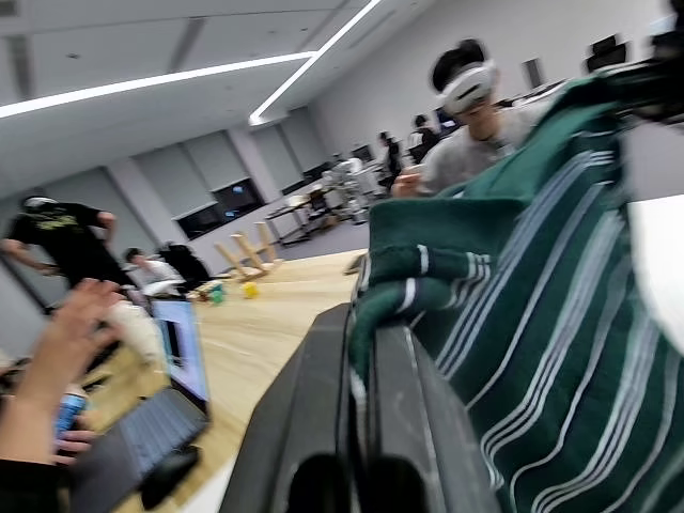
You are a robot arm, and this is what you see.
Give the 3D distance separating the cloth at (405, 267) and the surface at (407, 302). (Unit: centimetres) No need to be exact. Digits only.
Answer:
1
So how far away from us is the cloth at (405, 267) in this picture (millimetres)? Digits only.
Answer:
92
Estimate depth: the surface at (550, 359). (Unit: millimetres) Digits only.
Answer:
122
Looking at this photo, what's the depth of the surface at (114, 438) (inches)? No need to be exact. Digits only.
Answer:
26
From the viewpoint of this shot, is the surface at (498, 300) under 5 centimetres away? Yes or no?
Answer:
no
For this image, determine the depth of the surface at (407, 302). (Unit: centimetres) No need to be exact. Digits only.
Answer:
9
